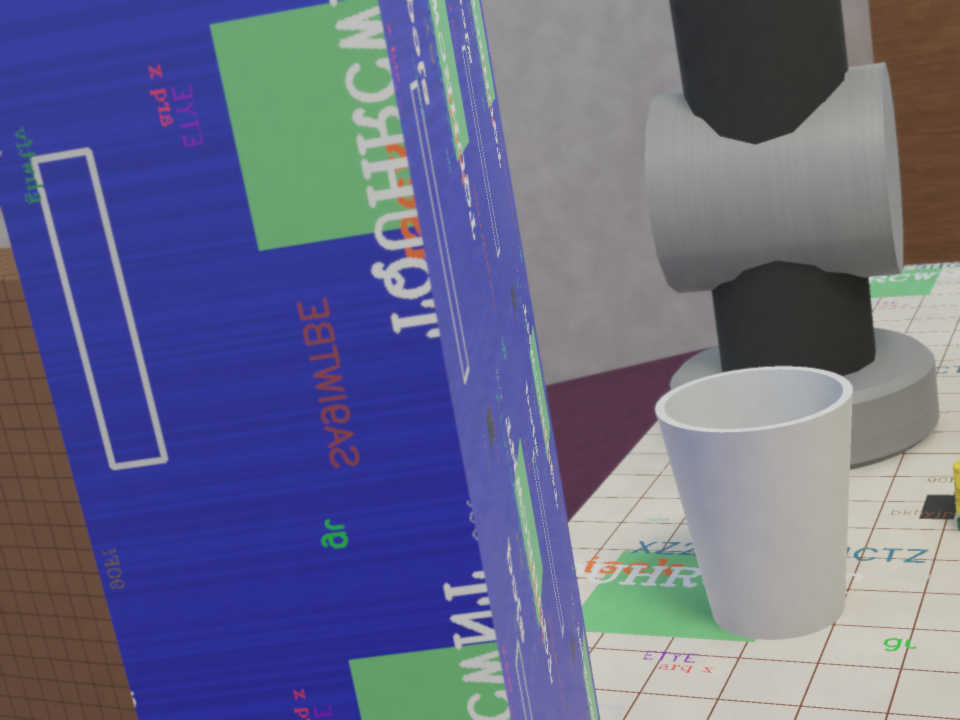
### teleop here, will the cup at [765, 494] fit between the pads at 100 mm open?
yes

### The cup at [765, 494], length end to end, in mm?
about 96 mm

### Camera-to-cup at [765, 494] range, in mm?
about 437 mm

